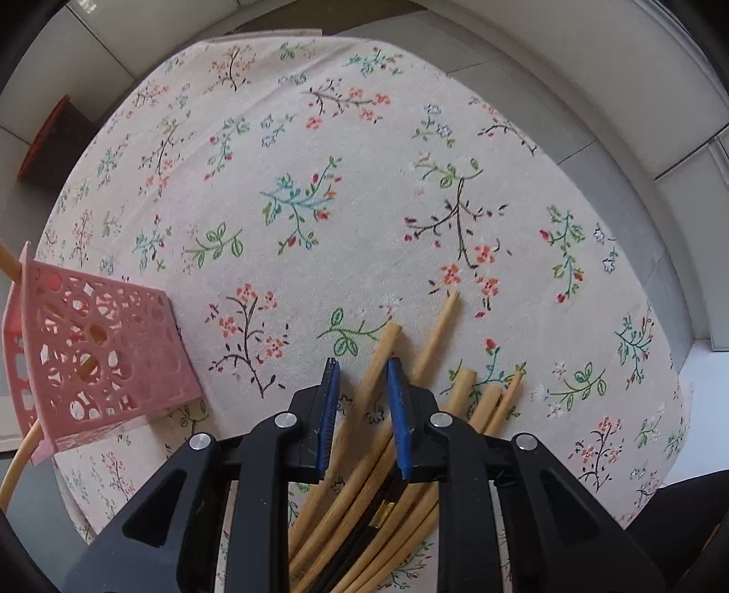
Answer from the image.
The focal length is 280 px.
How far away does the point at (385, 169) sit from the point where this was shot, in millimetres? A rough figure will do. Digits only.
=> 136
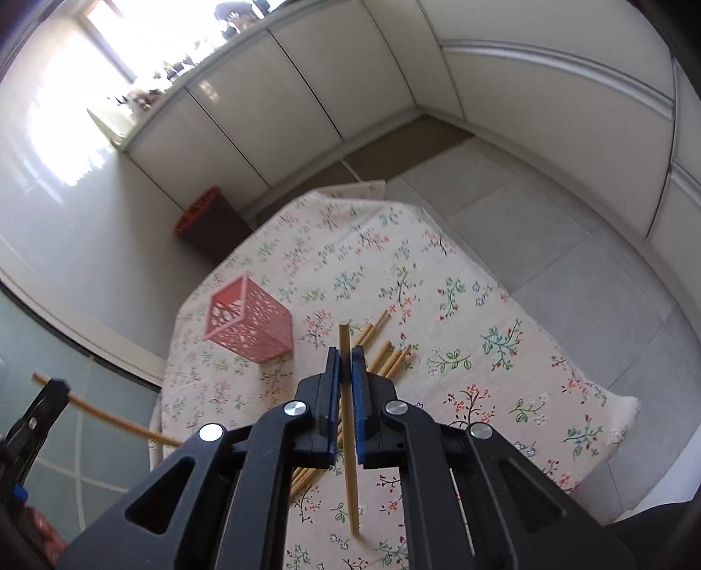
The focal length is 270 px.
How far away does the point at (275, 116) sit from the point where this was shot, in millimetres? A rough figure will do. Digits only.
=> 940
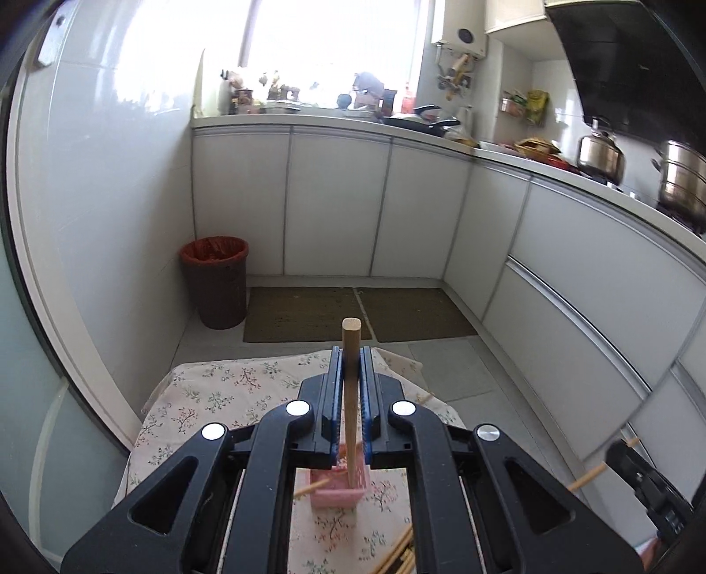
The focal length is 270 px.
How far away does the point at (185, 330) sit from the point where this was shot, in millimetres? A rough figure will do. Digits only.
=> 928
